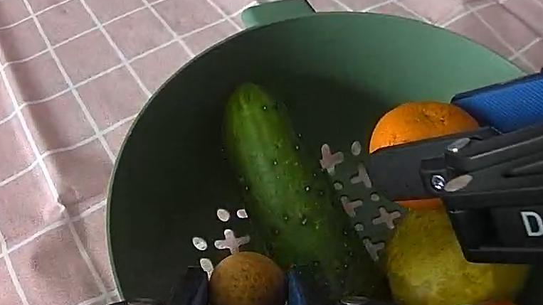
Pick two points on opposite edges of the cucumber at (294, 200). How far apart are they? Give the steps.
Actual span: about 3.5 cm
Edge pixels: (254, 222), (331, 181)
Span in pixels = sqrt((331 - 254)^2 + (222 - 181)^2) = 87 px
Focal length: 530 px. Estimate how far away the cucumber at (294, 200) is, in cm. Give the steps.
Depth = focal length * actual span / span in pixels = 530 * 3.5 / 87 = 21.3 cm
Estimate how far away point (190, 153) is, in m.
0.23
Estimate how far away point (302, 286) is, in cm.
12.4
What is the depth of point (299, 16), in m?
0.23
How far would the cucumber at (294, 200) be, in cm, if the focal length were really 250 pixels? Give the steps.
Depth = focal length * actual span / span in pixels = 250 * 3.5 / 87 = 10.1 cm
